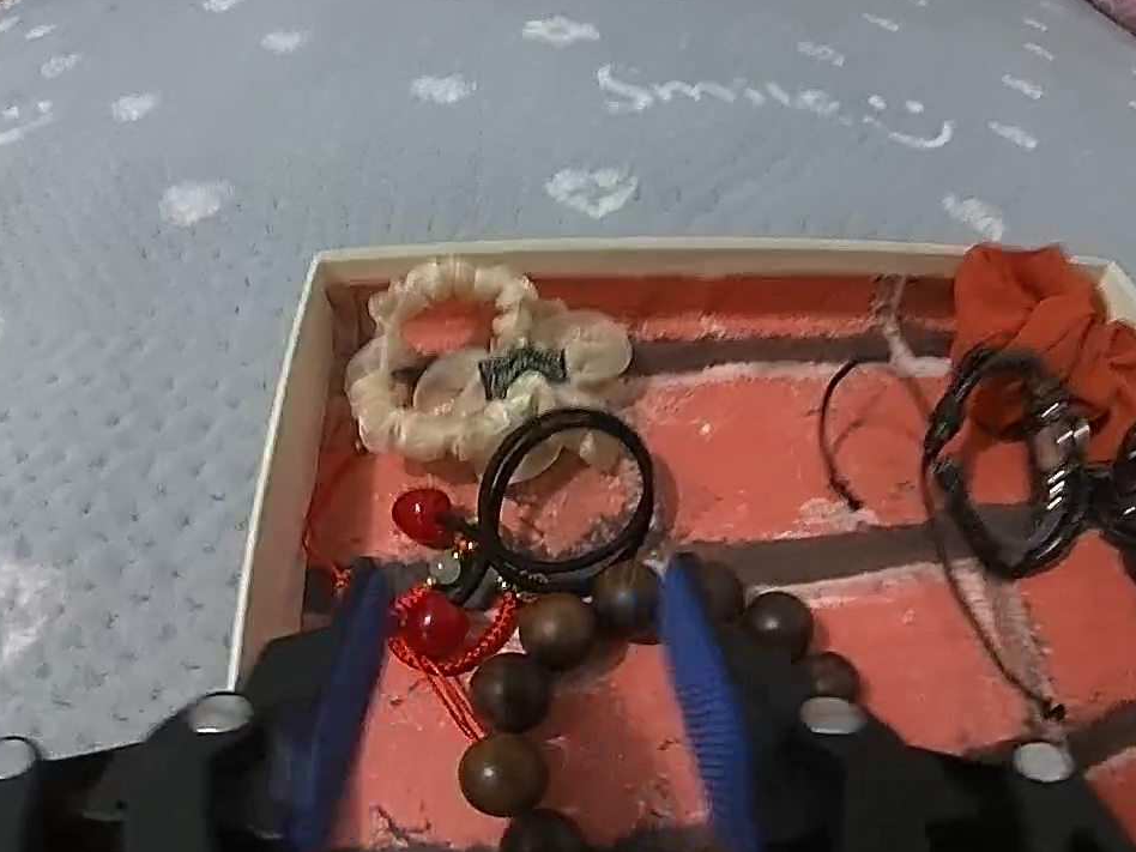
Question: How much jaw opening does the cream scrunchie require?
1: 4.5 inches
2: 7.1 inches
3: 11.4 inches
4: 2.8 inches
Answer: 4: 2.8 inches

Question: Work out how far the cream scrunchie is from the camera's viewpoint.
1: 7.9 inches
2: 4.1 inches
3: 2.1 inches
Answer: 1: 7.9 inches

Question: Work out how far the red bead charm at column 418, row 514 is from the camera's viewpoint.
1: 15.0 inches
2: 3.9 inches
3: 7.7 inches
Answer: 3: 7.7 inches

